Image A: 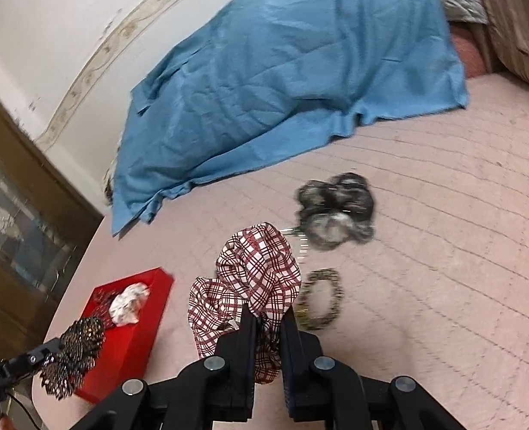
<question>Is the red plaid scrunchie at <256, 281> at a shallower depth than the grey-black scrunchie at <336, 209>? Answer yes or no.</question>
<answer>yes</answer>
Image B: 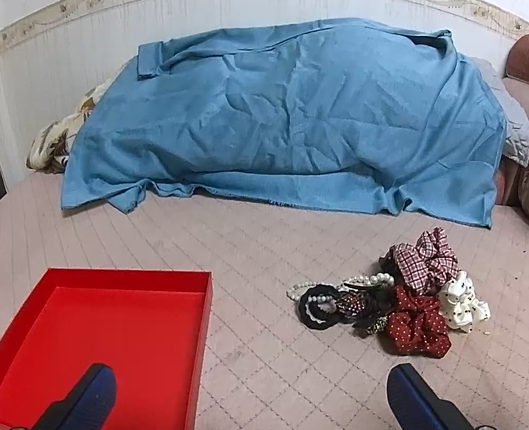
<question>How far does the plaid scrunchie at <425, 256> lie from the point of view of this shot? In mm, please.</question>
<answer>358 millimeters</answer>
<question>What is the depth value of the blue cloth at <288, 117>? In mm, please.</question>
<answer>592 millimeters</answer>
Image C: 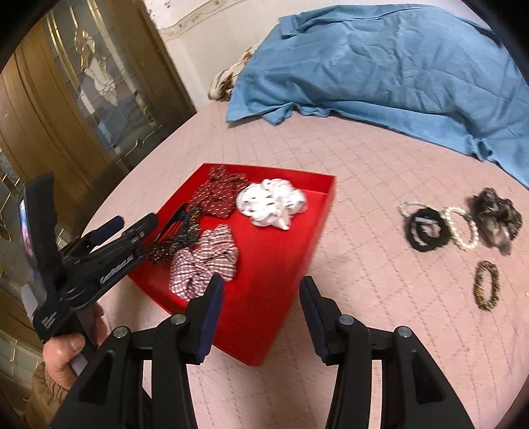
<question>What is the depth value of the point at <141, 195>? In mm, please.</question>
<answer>424 millimeters</answer>
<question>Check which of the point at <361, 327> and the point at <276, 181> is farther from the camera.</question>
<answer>the point at <276, 181></answer>
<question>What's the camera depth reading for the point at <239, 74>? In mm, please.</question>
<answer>529 millimeters</answer>
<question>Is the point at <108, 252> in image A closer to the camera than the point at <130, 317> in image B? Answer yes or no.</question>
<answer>no</answer>
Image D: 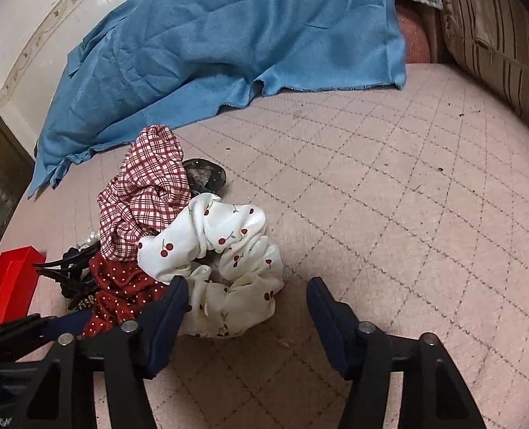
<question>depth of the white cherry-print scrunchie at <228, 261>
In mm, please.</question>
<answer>126 millimeters</answer>
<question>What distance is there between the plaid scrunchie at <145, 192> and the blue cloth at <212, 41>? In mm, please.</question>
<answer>303 millimeters</answer>
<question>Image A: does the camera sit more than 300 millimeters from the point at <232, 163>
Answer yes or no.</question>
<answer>yes</answer>
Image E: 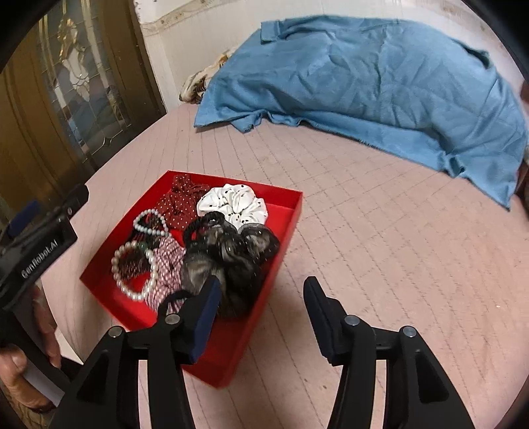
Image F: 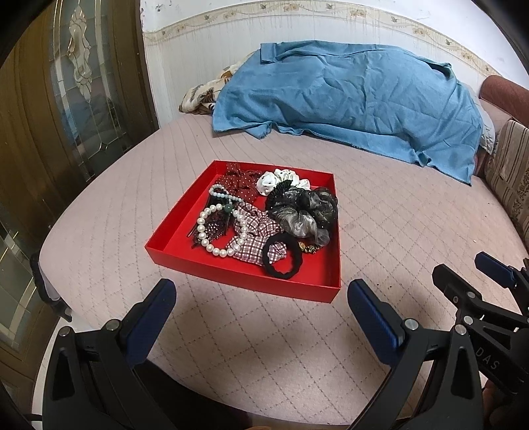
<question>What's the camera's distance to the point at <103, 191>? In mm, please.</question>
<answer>403 millimeters</answer>
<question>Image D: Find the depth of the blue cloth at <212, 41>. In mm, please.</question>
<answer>282 millimeters</answer>
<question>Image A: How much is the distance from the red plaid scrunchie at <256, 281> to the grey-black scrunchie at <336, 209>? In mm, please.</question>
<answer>187 millimeters</answer>
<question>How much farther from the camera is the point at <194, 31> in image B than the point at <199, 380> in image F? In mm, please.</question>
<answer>663 millimeters</answer>
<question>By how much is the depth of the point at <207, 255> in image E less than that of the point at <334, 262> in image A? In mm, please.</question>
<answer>83 millimeters</answer>
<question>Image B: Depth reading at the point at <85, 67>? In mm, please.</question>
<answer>852 millimeters</answer>
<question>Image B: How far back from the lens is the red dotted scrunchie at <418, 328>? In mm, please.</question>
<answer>318 millimeters</answer>
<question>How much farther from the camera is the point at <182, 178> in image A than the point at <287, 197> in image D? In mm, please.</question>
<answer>481 millimeters</answer>
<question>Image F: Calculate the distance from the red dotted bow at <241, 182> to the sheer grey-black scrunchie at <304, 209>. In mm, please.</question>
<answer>125 millimeters</answer>
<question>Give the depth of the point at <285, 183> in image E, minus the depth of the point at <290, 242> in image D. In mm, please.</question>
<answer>159 millimeters</answer>
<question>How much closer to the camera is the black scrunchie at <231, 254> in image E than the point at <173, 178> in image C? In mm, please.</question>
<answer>253 millimeters</answer>
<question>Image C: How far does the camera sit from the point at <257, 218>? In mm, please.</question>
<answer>228 millimeters</answer>
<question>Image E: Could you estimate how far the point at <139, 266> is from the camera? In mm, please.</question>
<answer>216 millimeters</answer>
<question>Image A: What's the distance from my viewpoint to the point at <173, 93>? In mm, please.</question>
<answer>645 millimeters</answer>
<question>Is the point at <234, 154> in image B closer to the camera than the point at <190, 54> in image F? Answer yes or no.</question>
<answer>yes</answer>
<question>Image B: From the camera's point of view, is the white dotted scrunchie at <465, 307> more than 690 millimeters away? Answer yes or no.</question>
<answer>no</answer>
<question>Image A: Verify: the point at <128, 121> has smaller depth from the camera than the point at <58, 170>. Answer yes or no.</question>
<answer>yes</answer>
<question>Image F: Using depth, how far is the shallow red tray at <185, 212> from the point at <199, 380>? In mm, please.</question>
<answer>244 millimeters</answer>
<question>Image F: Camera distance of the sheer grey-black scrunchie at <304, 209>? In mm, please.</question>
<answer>260 millimeters</answer>
